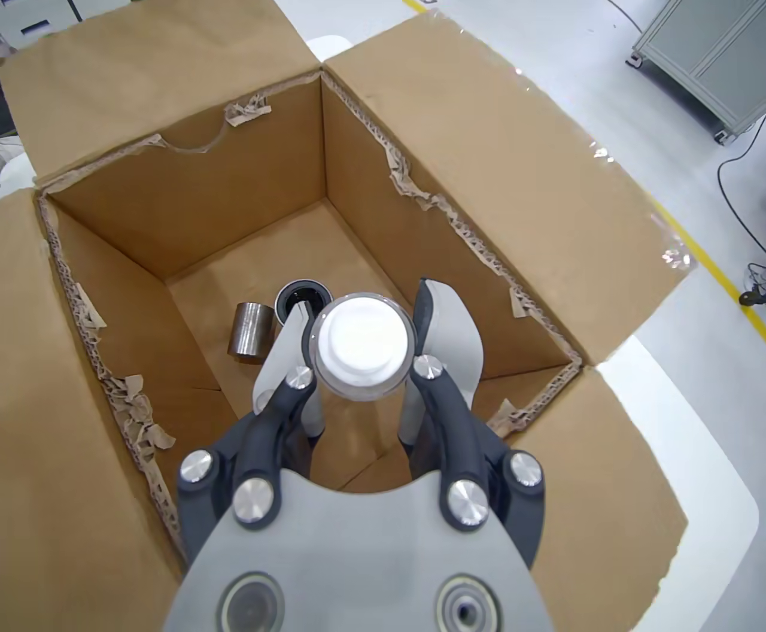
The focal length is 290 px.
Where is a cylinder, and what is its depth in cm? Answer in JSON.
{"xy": [251, 341], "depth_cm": 26.7}
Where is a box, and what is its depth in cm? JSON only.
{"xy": [208, 167], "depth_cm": 23.8}
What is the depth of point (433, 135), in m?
0.204
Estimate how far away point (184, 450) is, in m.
0.164
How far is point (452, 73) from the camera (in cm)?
21.9
